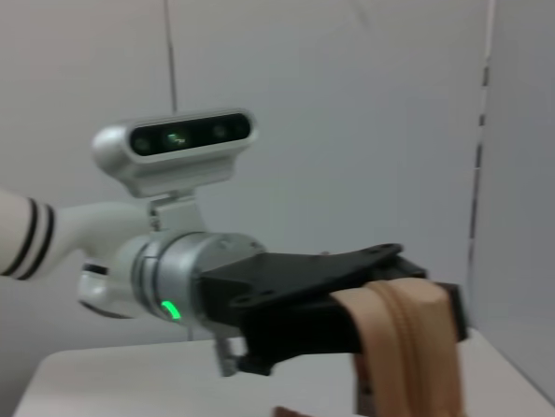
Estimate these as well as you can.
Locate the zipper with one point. 409,347
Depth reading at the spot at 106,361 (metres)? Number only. 0.733
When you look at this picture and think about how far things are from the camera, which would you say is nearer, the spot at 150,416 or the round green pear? Not visible
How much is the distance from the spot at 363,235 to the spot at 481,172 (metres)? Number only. 0.182
